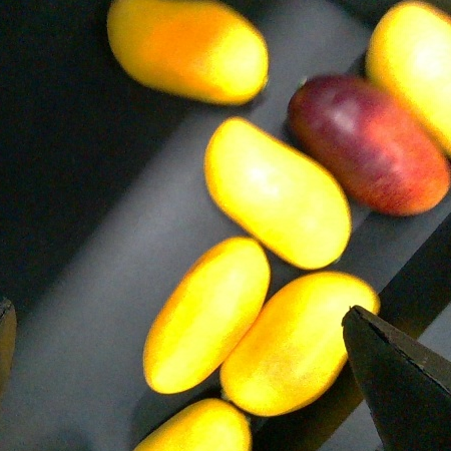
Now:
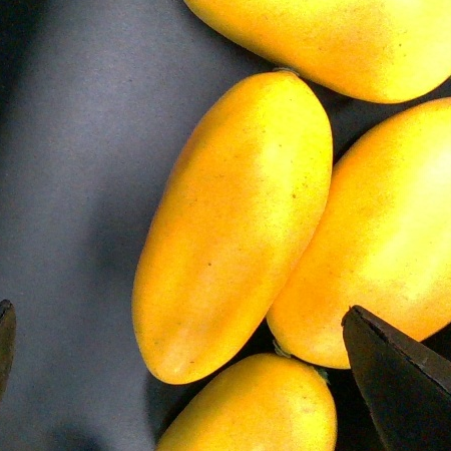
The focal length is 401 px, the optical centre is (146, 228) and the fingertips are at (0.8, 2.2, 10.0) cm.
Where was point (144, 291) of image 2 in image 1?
[155, 334]
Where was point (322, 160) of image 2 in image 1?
[259, 287]
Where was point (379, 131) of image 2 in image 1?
[294, 281]
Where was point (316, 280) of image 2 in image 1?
[249, 351]
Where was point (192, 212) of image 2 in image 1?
[188, 296]
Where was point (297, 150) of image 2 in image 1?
[246, 278]
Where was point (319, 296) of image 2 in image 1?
[249, 361]
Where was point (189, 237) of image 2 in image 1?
[184, 308]
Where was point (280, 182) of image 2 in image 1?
[234, 292]
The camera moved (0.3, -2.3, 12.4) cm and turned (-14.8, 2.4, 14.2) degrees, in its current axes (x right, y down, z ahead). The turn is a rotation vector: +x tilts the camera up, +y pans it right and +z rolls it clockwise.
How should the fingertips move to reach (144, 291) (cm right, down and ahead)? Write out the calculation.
Match in image 1: (155, 334)
Lens distortion: small
Without the rotation = (155, 334) rotated by (14.8, -2.4, -14.2) degrees = (151, 226)
Disparity in y = 226 - 291 = -65 px
Pixels from centre = 226 - 228 = -2 px
Depth = (focal length * move down - pixels from centre * move ahead) / disparity = (401 * (-2.3) - (-2) * 12.4) / (-65) = (-922.3 - (-24.8)) / (-65) = -897.5 / (-65) = 13.8 cm
Right of the camera = (x - centre x) * depth / focal length = (144 - 146) * 13.8 / 401 = -0.1 cm
Down from the camera = (y - centre y) * depth / focal length = (291 - 228) * 13.8 / 401 = 2.2 cm
From the fingertips = (right, down, depth) - fingertips = (-0.1, 2.2, 13.8) - (0.8, 2.2, 10.0) = (-0.9, 0.0, 3.8) cm
Between the fingers? no
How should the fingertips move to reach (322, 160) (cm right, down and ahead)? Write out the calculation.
Match in image 1: (259, 287)
Lens distortion: small
Without the rotation = (259, 287) rotated by (14.8, -2.4, -14.2) degrees = (240, 156)
Disparity in x = 240 - 322 = -82 px
Pixels from centre = 240 - 146 = 94 px
Depth = (focal length * move right - pixels from centre * move ahead) / disparity = (401 * 0.3 - 94 * 12.4) / (-82) = (120.3 - 1165.6) / (-82) = -1045.3 / (-82) = 12.7 cm
Right of the camera = (x - centre x) * depth / focal length = (322 - 146) * 12.7 / 401 = 5.6 cm
Down from the camera = (y - centre y) * depth / focal length = (160 - 228) * 12.7 / 401 = -2.2 cm
From the fingertips = (right, down, depth) - fingertips = (5.6, -2.2, 12.7) - (0.8, 2.2, 10.0) = (4.8, -4.4, 2.7) cm
Between the fingers? no
